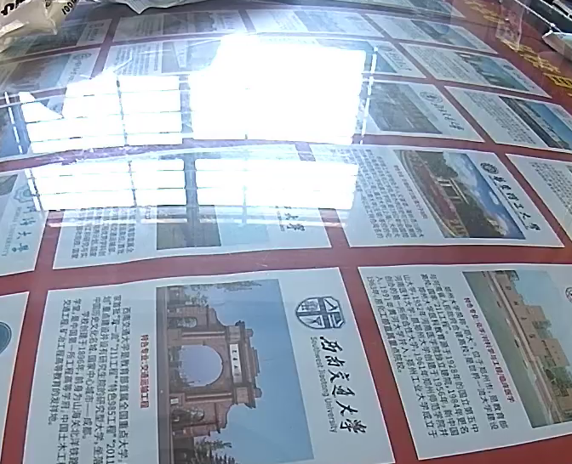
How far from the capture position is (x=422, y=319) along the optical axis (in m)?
0.160

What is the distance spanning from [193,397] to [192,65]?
235mm

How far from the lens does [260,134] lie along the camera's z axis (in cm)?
24.1

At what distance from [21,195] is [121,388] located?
11.1 cm

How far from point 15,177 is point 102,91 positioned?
0.295 feet

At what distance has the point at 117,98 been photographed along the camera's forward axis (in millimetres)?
271

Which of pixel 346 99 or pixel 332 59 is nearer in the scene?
pixel 346 99

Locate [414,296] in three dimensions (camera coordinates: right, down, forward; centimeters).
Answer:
(4.2, 2.0, 16.7)

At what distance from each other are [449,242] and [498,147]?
0.325ft

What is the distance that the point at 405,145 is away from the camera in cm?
24.6

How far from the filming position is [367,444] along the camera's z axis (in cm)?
12.4

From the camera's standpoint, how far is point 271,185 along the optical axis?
8.22 inches

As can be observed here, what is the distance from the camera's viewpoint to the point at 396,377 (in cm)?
14.2

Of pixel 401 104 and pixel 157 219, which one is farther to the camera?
pixel 401 104

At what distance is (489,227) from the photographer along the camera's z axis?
203 millimetres

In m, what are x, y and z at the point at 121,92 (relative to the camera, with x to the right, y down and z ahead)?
(-0.088, -0.082, 0.276)

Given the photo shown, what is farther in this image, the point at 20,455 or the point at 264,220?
the point at 264,220

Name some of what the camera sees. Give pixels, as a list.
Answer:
- glass-topped table [208, 213]
